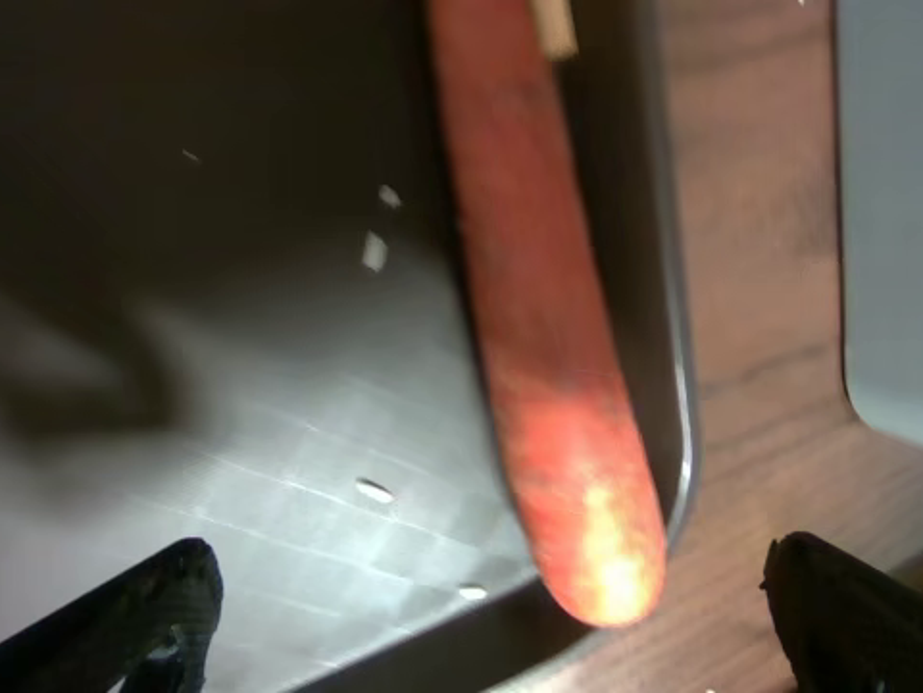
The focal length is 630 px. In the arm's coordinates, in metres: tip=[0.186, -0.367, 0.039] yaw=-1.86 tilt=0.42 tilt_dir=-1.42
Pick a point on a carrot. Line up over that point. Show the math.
Carrot: pixel (564, 424)
Going straight down, the gripper lands at: (414, 452)
Error right in the image ≈ 0.021 m
Error up in the image ≈ 0.013 m
Image right, in the arm's axes = (cos(yaw), sin(yaw)) = (cos(-1.86), sin(-1.86)) = (-0.285, -0.958)
Image up, in the arm's axes = (-sin(yaw), cos(yaw)) = (0.958, -0.285)
Move = error right × image right + error up × image up = 0.021 × (-0.285, -0.958) + 0.013 × (0.958, -0.285) = (0.006, -0.024) m
Target = tip + move = (0.186, -0.367) + (0.006, -0.024) = (0.192, -0.391) m
Distance to move = √(0.006² + (-0.024)²) = 0.025 m
Lined up to begin with (within 0.02 m)? 0.025 ≥ 0.02, so no
